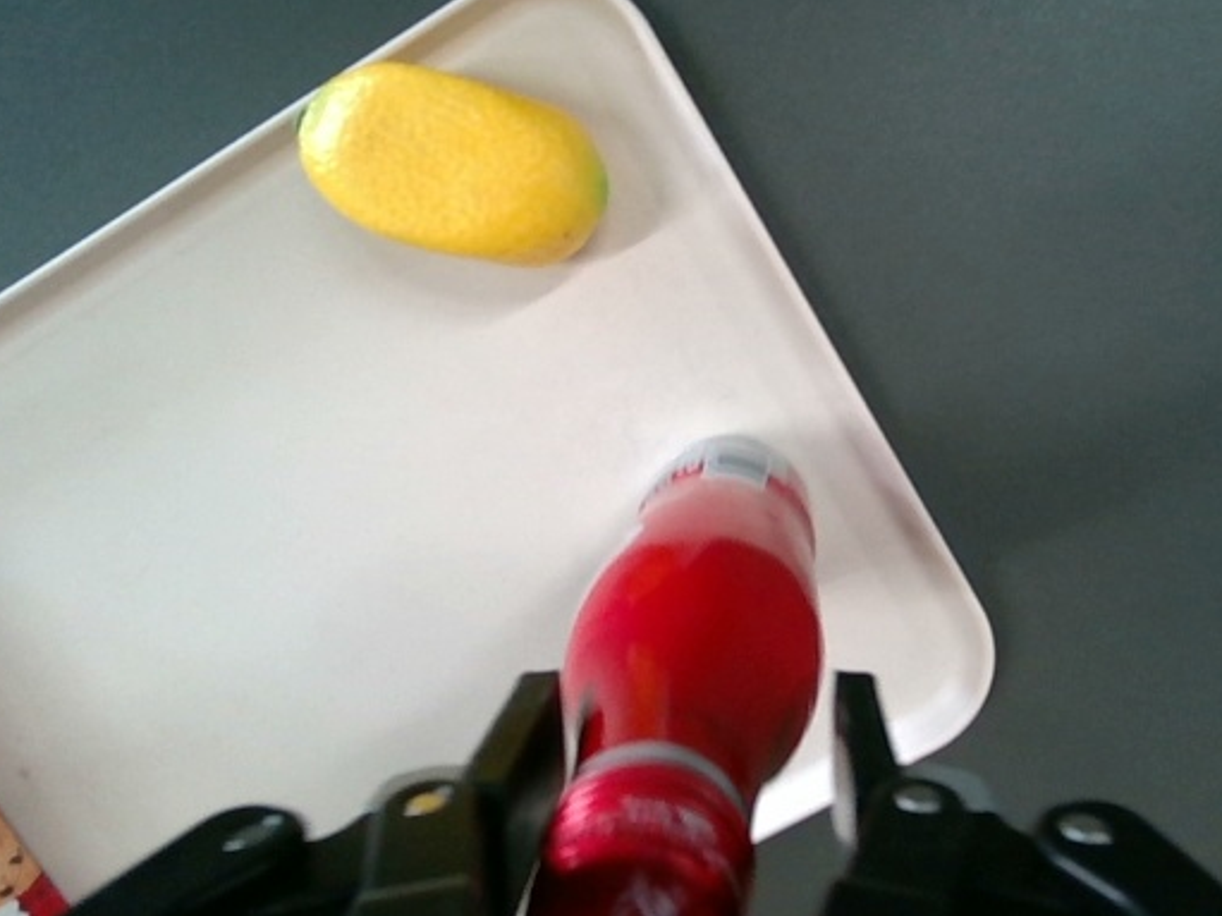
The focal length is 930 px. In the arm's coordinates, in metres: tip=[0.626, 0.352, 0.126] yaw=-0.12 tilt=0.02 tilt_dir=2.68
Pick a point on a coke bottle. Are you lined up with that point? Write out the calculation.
Coke bottle: pixel (692, 654)
Spot straight below the gripper: (684, 719)
Error right in the picture ≈ 0.002 m
Error up in the picture ≈ 0.014 m
Picture right, in the arm's axes = (cos(yaw), sin(yaw)) = (cos(-0.12), sin(-0.12)) = (0.993, -0.120)
Picture up, in the arm's axes = (-sin(yaw), cos(yaw)) = (0.120, 0.993)
Move = error right × picture right + error up × picture up = 0.002 × (0.993, -0.120) + 0.014 × (0.120, 0.993) = (0.004, 0.014) m
Goal = tip + move = (0.626, 0.352) + (0.004, 0.014) = (0.630, 0.366) m
Length of the move = √(0.004² + 0.014²) = 0.015 m
Lined up (within 0.02 m)? 0.015 < 0.02, so yes
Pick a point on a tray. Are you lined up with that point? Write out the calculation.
Tray: pixel (254, 522)
Spot straight below the gripper: (684, 719)
Error right in the picture ≈ -0.147 m
Error up in the picture ≈ 0.002 m
Picture right, in the arm's axes = (cos(yaw), sin(yaw)) = (cos(-0.12), sin(-0.12)) = (0.993, -0.120)
Picture up, in the arm's axes = (-sin(yaw), cos(yaw)) = (0.120, 0.993)
Move = error right × picture right + error up × picture up = -0.147 × (0.993, -0.120) + 0.002 × (0.120, 0.993) = (-0.146, 0.020) m
Goal = tip + move = (0.626, 0.352) + (-0.146, 0.020) = (0.480, 0.372) m
Length of the move = √((-0.146)² + 0.020²) = 0.147 m
Lined up (within 0.02 m)? 0.147 ≥ 0.02, so no
